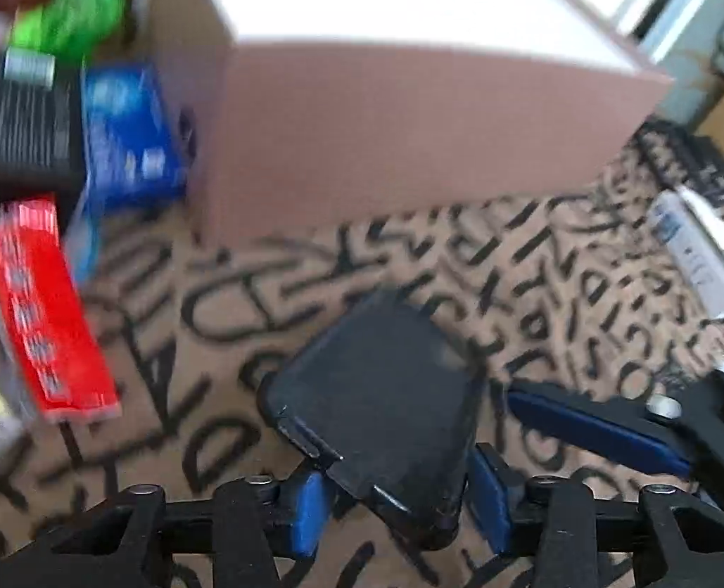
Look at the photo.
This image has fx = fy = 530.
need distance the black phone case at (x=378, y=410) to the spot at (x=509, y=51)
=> 16.8 cm
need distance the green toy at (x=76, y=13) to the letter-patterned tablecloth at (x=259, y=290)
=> 19.7 cm
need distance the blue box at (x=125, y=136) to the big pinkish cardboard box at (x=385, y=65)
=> 14.4 cm
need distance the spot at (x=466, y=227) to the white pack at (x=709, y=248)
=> 22.6 cm
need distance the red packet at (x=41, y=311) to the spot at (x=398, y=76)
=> 16.3 cm
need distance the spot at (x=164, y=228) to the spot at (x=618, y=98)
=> 26.8 cm
